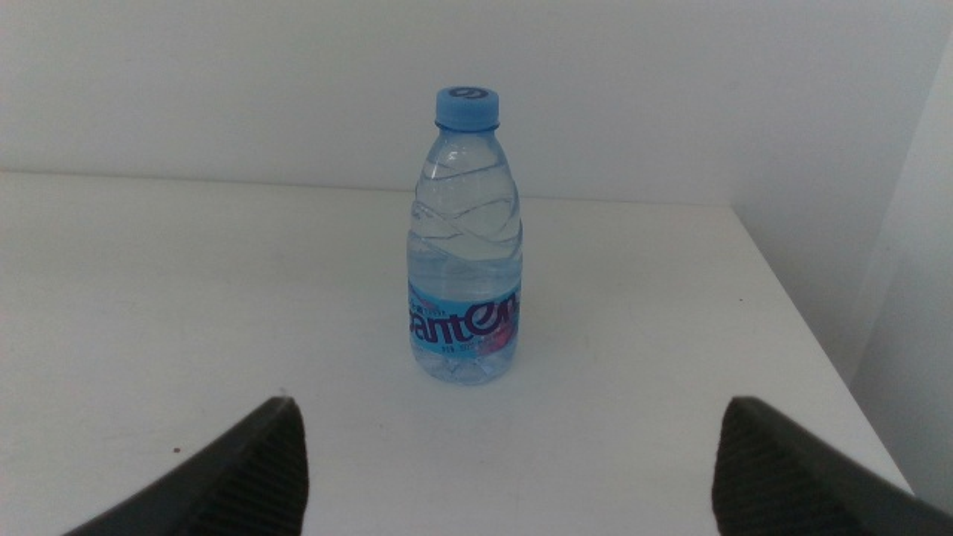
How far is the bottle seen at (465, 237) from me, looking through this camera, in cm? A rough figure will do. 34 cm.
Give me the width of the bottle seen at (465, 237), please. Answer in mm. 61 mm.
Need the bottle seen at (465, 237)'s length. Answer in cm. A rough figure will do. 17 cm.
